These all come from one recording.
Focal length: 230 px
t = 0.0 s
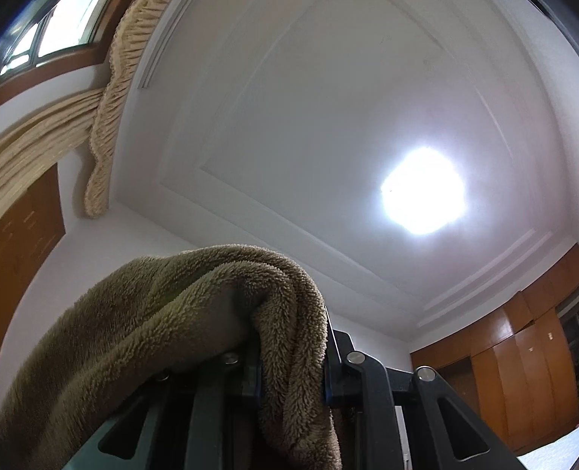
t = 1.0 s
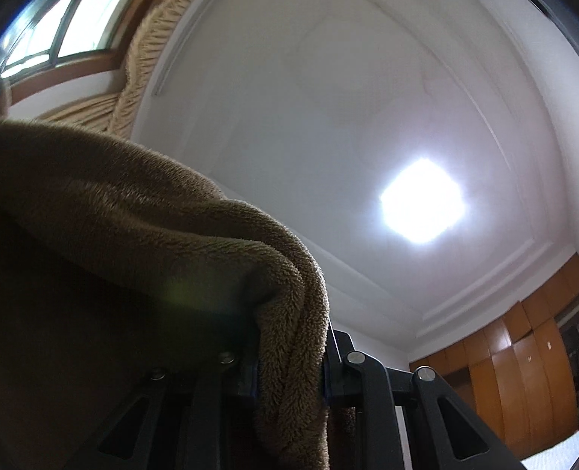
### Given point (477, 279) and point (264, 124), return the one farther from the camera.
point (477, 279)

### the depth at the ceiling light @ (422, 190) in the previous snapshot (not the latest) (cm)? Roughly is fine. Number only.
194

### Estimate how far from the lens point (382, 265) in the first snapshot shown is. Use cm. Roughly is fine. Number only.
246

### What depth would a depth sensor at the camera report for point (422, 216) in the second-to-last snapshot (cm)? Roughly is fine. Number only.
210

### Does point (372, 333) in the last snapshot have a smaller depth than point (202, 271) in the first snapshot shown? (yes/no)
no

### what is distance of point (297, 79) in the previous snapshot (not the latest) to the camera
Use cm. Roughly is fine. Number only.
145

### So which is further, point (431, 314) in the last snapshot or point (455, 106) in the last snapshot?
point (431, 314) in the last snapshot

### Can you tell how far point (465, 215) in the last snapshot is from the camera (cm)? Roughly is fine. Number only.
205

